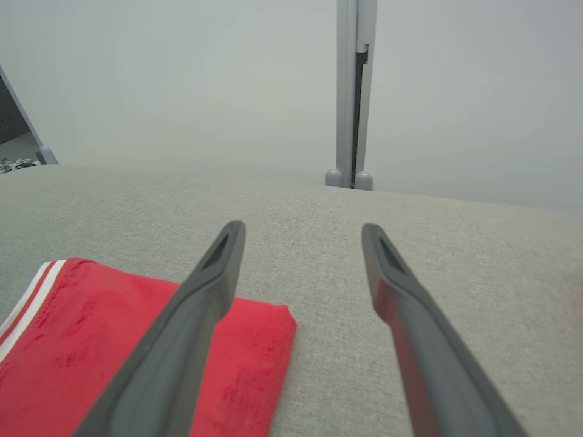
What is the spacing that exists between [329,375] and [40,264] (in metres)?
0.31

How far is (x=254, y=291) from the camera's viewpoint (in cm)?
25.5

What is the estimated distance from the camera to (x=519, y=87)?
1.559 ft

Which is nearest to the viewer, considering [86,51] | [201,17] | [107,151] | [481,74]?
[481,74]

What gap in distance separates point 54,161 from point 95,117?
0.33m

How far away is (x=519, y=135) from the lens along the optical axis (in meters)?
0.52

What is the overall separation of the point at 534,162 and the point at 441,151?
169 millimetres

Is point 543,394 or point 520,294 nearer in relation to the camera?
point 543,394

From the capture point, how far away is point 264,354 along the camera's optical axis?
0.600 ft

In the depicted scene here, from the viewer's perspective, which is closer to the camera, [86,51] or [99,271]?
[99,271]

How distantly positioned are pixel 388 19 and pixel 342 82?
0.13 metres

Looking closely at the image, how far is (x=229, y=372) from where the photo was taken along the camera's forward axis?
0.566ft

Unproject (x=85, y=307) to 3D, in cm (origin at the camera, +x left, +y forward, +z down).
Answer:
(14.4, 21.1, 6.2)

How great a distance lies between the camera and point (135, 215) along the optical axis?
37.1 centimetres

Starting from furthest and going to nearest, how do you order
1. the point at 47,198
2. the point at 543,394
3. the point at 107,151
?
the point at 107,151
the point at 47,198
the point at 543,394

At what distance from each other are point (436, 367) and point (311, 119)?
626 millimetres

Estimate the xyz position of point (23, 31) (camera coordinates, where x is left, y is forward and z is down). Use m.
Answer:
(0.690, 0.748, -0.482)

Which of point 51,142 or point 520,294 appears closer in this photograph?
point 520,294

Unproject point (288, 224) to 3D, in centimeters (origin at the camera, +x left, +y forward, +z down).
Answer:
(0.4, 33.3, 0.6)

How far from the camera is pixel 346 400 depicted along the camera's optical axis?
0.592 feet

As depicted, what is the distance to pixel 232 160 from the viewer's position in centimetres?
76.4

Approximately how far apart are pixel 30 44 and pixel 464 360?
1120 mm

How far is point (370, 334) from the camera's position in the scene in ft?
0.70
